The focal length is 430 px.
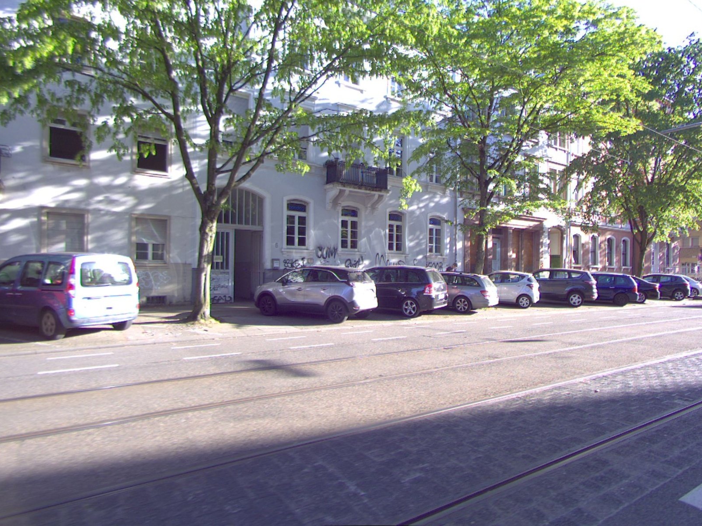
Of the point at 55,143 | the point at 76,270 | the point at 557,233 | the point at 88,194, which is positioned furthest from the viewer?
the point at 557,233

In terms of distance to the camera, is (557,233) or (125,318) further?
(557,233)

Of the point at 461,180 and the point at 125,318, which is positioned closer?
the point at 125,318

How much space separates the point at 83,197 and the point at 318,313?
845 centimetres

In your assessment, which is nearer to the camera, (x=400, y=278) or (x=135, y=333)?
(x=135, y=333)

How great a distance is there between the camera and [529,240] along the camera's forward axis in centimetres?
2759

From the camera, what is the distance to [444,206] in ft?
76.0

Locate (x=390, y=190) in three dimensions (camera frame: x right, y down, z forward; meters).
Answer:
(1.96, -3.42, 21.23)

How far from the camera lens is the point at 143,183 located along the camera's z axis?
50.9 ft

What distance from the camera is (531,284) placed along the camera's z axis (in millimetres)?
18037

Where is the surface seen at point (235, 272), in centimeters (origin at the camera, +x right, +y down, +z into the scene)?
(-548, 43, 2095)

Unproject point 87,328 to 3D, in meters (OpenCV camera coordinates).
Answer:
(-6.26, 1.50, 10.67)

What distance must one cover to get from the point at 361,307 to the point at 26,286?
7.94 meters

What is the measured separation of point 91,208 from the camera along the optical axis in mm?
14722

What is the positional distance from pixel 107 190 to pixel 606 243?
33.1 m

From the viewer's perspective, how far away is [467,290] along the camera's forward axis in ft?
51.3

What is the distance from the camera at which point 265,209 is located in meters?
17.8

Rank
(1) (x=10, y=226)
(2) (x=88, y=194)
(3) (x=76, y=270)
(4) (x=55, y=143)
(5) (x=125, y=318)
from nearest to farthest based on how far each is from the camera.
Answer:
(3) (x=76, y=270) < (5) (x=125, y=318) < (1) (x=10, y=226) < (2) (x=88, y=194) < (4) (x=55, y=143)

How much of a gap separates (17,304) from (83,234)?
5.30m

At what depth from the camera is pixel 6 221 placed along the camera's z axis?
44.6 ft

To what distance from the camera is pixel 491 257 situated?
84.8ft

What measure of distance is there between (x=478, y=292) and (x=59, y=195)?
1426 cm

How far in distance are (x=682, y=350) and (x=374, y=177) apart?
47.5ft
